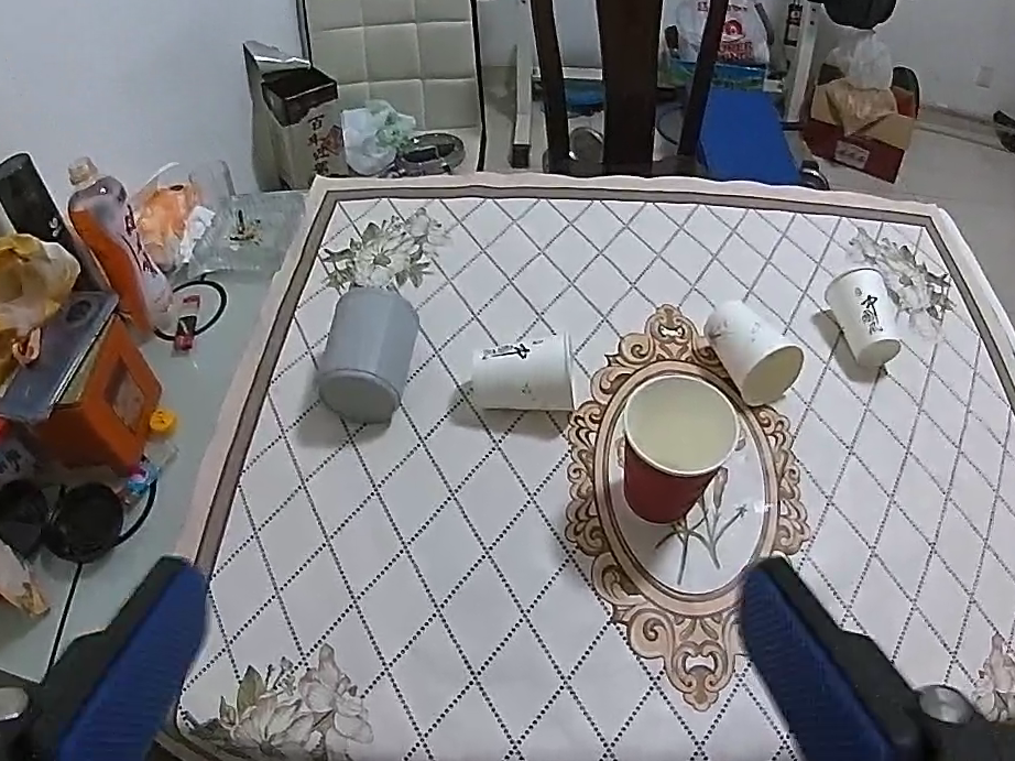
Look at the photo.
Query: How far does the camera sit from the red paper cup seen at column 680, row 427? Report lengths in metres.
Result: 0.475m
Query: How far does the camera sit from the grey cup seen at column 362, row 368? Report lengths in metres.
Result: 0.581m
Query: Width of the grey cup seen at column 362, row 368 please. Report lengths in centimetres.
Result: 7.8cm
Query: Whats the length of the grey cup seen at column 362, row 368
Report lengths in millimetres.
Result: 127mm
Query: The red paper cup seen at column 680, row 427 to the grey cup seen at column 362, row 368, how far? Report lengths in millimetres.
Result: 272mm
